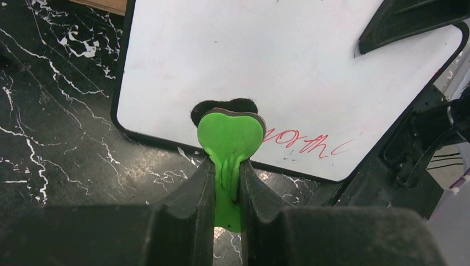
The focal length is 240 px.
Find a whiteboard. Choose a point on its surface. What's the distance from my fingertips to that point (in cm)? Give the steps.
Where the fingertips would meet: pixel (226, 163), depth ≈ 14.9 cm
Whiteboard: pixel (277, 66), depth ≈ 22.2 cm
Forward = object depth - fingertip depth = 22.2 - 14.9 = 7.3 cm
Right of the fingertips ≈ 4.6 cm
Down from the fingertips ≈ -8.1 cm
Distance = √(forward² + right² + down²) = √(7.3² + 4.6² + (-8.1)²) = 11.8 cm
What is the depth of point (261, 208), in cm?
7.5
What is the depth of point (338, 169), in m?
0.304
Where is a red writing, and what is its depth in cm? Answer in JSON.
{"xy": [302, 143], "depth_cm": 27.5}
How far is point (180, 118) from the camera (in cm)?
24.9
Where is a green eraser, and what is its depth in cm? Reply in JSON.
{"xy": [230, 136], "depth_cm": 12.4}
